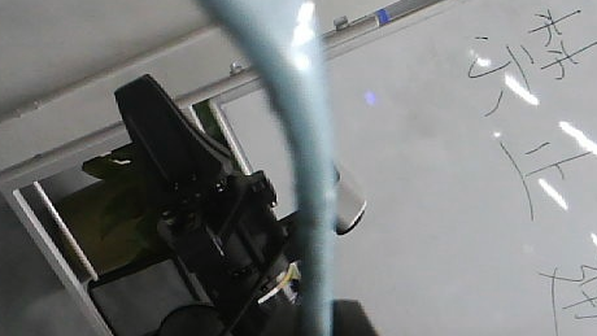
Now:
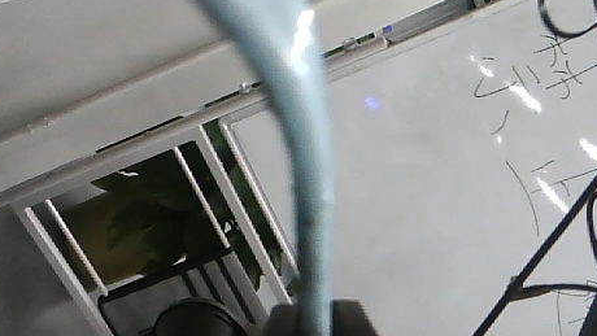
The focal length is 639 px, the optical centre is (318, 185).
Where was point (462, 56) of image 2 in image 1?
[456, 35]
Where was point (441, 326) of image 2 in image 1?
[435, 311]
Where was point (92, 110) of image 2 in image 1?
[83, 94]
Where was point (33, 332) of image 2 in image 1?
[25, 323]
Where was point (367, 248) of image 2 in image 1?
[360, 232]
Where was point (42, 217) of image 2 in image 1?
[31, 201]
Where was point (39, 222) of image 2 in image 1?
[28, 206]
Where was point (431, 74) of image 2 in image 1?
[424, 54]
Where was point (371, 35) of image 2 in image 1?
[364, 17]
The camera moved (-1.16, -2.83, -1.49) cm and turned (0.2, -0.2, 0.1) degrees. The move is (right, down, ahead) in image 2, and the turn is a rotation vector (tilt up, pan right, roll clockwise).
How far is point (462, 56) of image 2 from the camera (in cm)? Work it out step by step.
Match in image 1: (456, 35)
Lens distortion: small
Corrected for the turn = (456, 35) rotated by (-0.2, 0.2, -0.1) degrees = (458, 37)
Disparity in y = 37 - 56 = -19 px
Pixels from centre = 37 - 185 = -148 px
Depth = (focal length * move down - pixels from centre * move ahead) / disparity = (639 * (-2.83) - (-148) * (-1.49)) / (-19) = (-1808.37 - 220.52) / (-19) = -2028.89 / (-19) = 106.8 cm
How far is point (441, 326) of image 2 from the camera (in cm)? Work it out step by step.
Match in image 1: (435, 311)
Lens distortion: small
Corrected for the turn = (435, 311) rotated by (-0.2, 0.2, -0.1) degrees = (438, 313)
Disparity in y = 313 - 326 = -13 px
Pixels from centre = 313 - 185 = 128 px
Depth = (focal length * move down - pixels from centre * move ahead) / disparity = (639 * (-2.83) - 128 * (-1.49)) / (-13) = (-1808.37 - (-190.72)) / (-13) = -1617.65 / (-13) = 124.4 cm
